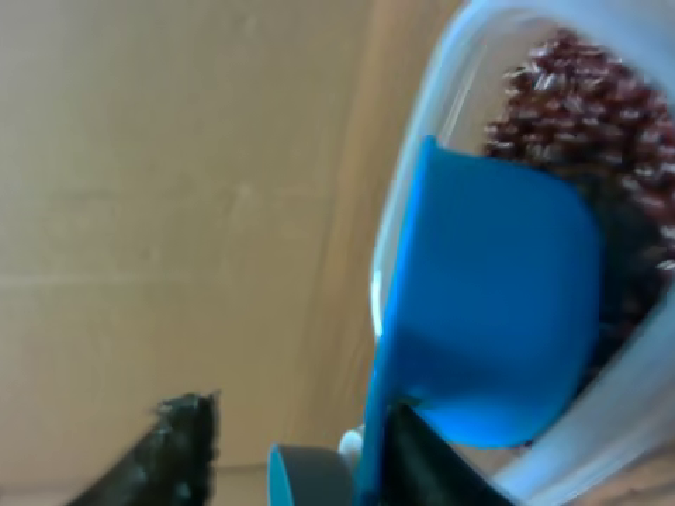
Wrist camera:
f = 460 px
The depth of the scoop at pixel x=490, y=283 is 10.8cm.
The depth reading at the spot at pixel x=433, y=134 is 16.5cm.
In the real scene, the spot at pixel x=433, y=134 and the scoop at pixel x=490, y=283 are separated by 7.6cm, point to point.
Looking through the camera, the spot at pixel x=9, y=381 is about 72.1cm away.
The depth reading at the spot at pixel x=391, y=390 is 9.6cm.
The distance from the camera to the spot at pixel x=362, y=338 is 44.2cm.
